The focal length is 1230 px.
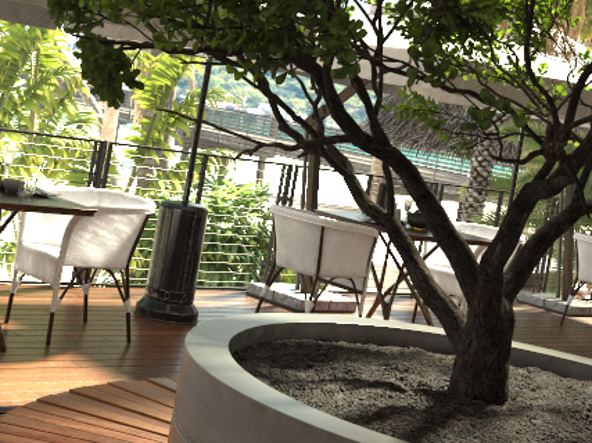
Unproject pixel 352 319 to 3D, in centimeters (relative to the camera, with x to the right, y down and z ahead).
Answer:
(17, 29, 372)

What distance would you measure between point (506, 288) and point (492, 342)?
17cm

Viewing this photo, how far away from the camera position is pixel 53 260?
6431 mm

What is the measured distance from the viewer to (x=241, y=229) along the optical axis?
49.7 ft

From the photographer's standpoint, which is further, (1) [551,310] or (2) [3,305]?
(1) [551,310]

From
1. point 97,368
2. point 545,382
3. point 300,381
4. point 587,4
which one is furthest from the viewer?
point 587,4

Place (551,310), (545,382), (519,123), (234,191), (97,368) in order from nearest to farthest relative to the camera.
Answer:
(519,123) → (545,382) → (97,368) → (551,310) → (234,191)

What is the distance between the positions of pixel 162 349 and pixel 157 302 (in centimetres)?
82

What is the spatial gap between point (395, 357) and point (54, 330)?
12.5ft

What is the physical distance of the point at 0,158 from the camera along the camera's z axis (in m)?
14.3

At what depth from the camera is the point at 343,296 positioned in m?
9.30

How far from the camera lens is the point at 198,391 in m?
2.73

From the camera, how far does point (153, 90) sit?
1464cm

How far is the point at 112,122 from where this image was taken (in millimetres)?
31574

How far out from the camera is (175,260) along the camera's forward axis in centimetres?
757

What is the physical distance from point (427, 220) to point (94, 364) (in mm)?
3552

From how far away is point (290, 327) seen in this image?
11.4 ft

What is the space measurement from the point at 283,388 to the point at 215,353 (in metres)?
0.18

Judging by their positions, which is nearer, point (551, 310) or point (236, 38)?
point (236, 38)

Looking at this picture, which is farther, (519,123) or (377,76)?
(377,76)

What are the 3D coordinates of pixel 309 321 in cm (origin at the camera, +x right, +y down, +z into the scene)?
(4, 28, 354)

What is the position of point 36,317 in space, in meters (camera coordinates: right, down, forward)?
(-1.48, 0.55, 7.03)

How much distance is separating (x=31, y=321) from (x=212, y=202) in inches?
329
